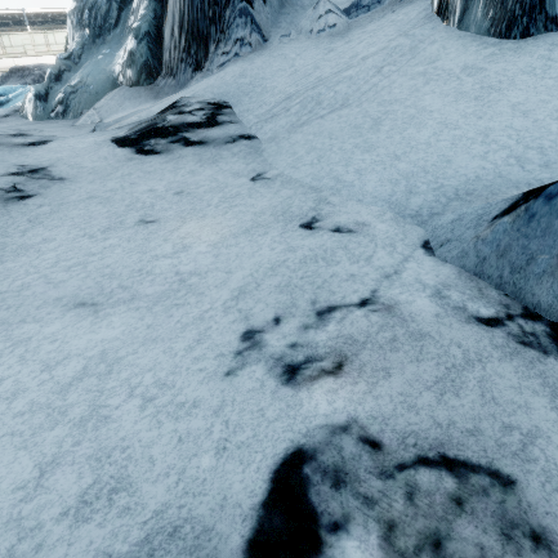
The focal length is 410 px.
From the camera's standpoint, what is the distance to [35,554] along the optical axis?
3.27 feet

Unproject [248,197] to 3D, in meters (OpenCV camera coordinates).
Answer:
(-0.26, -0.66, 3.42)

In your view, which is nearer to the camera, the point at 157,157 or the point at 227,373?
the point at 227,373

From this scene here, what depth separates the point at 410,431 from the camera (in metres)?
1.26

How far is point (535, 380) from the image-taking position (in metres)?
1.48

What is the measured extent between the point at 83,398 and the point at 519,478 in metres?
1.44

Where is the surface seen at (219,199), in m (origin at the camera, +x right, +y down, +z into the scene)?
(-0.51, -0.66, 3.46)

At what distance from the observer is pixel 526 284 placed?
190 centimetres

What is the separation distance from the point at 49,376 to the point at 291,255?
140cm

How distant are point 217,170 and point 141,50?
7.41m

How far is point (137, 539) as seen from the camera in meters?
1.01

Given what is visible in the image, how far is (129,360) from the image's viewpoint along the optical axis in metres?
1.68

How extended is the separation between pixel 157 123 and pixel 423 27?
11.9ft

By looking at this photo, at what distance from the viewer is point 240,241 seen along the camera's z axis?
107 inches

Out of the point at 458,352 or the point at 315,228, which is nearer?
the point at 458,352

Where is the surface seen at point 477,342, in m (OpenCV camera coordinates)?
(0.76, 0.25, 1.63)

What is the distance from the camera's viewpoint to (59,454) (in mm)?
1271

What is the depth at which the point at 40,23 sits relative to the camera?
40.8m

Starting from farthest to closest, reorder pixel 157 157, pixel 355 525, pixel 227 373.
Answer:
pixel 157 157, pixel 227 373, pixel 355 525

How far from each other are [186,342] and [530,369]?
1335 mm

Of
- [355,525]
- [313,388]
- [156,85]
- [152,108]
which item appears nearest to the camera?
[355,525]

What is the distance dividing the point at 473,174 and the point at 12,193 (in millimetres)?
3793
